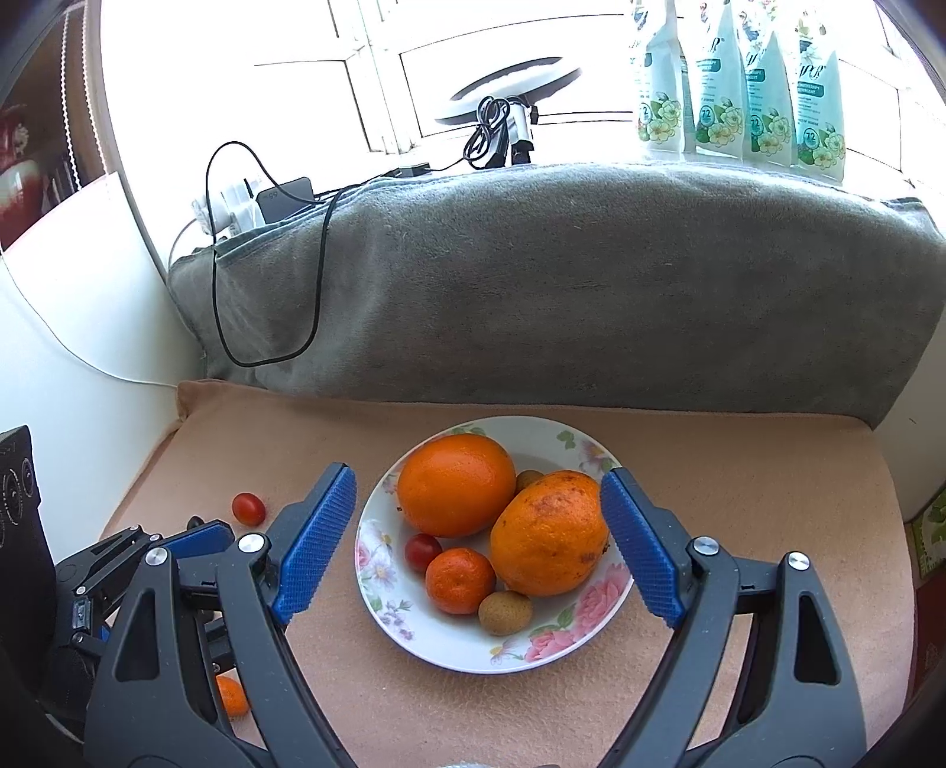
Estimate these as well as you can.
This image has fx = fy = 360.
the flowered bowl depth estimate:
15.7 centimetres.
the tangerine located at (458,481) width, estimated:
7.3 centimetres.
